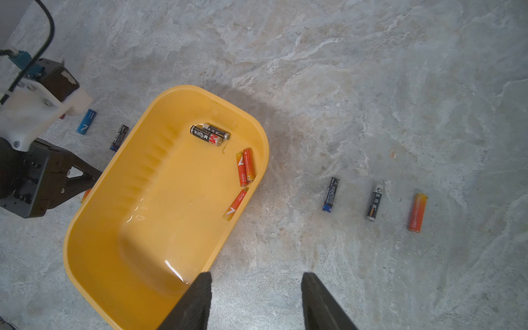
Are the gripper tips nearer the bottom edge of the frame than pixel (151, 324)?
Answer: No.
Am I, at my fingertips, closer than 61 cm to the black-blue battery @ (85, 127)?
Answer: Yes.
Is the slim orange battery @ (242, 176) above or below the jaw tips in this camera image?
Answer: Above.
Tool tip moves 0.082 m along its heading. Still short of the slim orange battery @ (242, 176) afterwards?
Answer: Yes.
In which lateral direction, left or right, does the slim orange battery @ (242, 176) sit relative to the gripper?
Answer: Left.
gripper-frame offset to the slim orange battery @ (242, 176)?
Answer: 2.0 cm to the left, 3.0 cm down, 16.4 cm forward.
